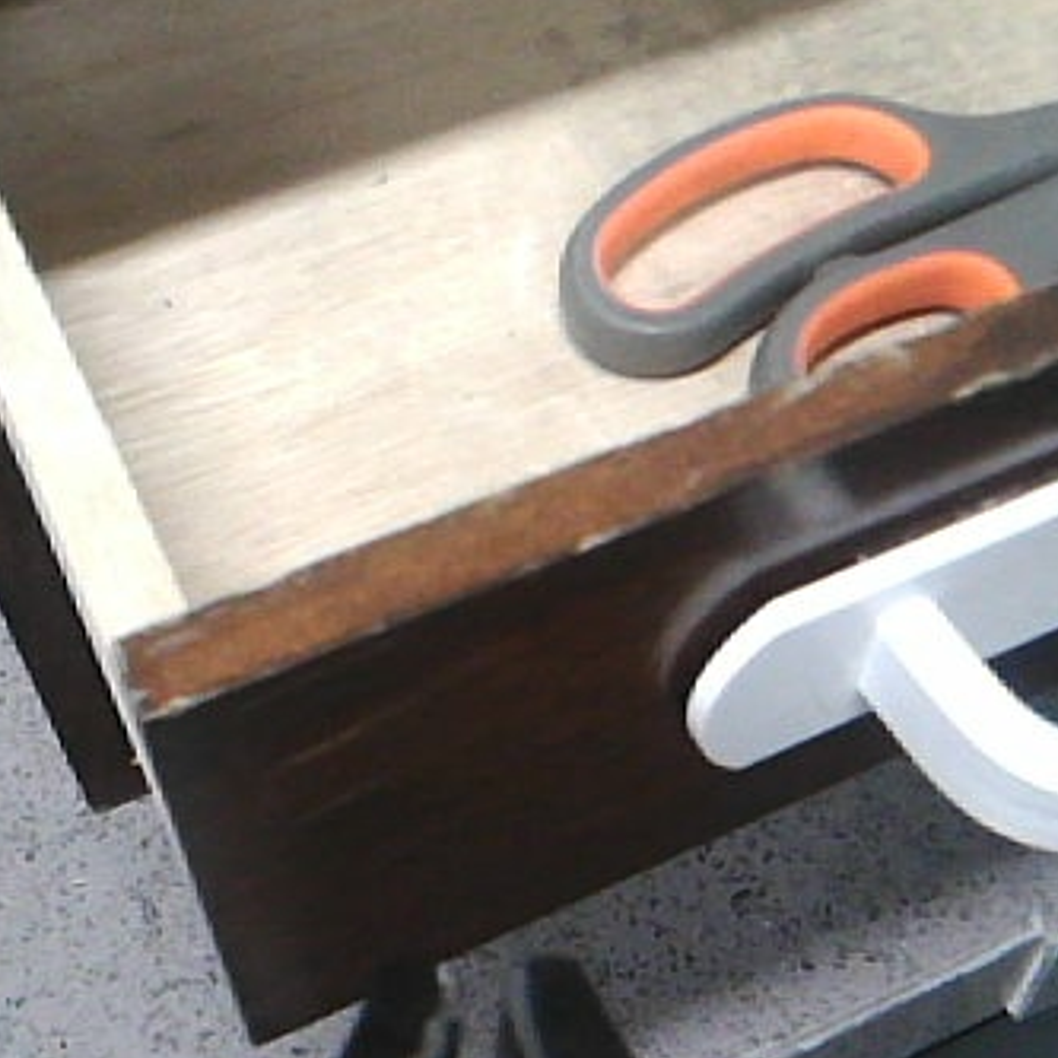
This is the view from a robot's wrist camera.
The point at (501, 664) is 0.175 m above the countertop.
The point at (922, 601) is 0.165 m above the countertop.
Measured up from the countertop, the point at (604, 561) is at 0.184 m.
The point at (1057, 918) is 0.000 m above the countertop.
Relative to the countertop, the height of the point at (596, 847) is 0.131 m.
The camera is 0.296 m above the countertop.
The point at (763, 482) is 0.187 m above the countertop.
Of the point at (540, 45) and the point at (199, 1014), the point at (199, 1014) is lower.
